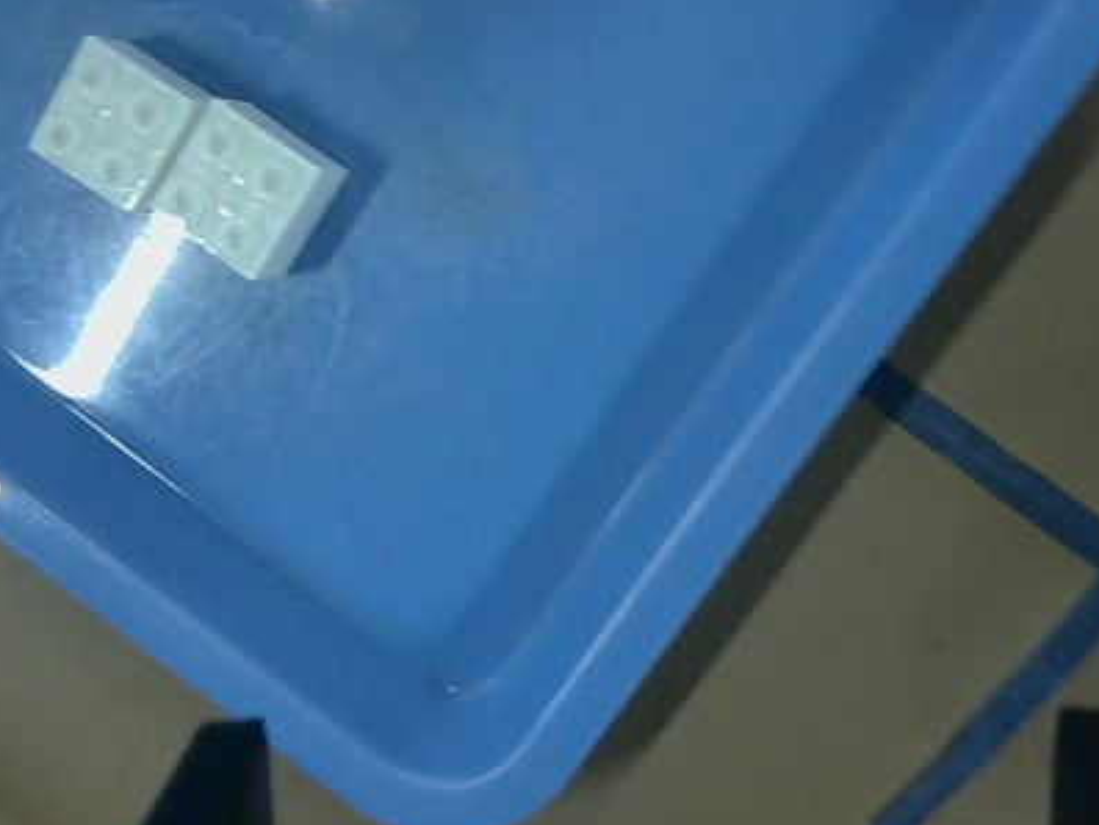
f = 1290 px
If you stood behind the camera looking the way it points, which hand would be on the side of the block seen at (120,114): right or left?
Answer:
left
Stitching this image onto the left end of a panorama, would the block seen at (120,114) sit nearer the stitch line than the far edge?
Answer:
no
